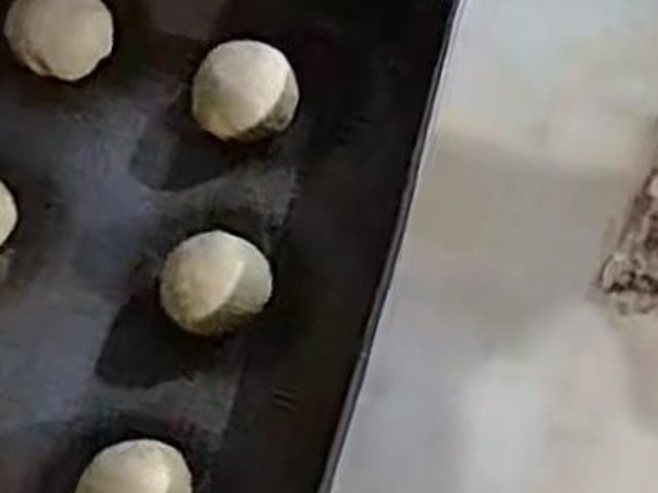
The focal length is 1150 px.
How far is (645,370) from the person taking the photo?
53.3 cm

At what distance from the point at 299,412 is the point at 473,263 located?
110 millimetres

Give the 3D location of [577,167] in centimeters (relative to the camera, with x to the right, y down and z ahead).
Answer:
(12.7, -4.0, 58.0)

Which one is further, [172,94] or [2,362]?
[172,94]

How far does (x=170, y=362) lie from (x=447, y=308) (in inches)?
5.25

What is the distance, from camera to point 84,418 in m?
0.538

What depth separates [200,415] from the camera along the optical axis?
1.766ft

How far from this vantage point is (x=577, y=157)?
583 millimetres

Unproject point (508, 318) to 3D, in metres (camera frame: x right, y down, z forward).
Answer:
(0.085, 0.034, 0.542)

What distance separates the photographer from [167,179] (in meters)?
0.596

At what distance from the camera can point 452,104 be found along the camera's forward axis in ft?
1.918

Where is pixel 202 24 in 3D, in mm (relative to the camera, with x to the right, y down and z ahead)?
(-68, -120, 630)

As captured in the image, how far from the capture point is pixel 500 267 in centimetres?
55.2

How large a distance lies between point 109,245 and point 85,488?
0.130 metres

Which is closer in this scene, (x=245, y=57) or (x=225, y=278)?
(x=225, y=278)

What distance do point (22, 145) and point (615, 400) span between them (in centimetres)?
32.4

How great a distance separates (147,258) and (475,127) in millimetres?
177

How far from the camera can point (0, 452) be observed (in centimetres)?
52.9

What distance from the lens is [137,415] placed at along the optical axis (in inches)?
21.25

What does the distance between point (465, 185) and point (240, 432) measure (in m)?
0.162

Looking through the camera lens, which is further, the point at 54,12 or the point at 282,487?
the point at 54,12
